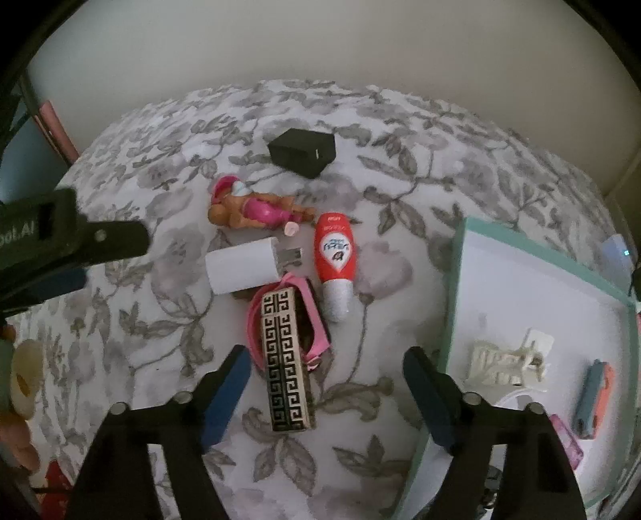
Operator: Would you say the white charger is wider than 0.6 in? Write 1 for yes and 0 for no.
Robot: 1
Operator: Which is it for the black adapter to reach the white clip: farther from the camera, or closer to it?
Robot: Closer.
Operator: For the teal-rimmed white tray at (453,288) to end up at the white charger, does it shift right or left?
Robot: Left.
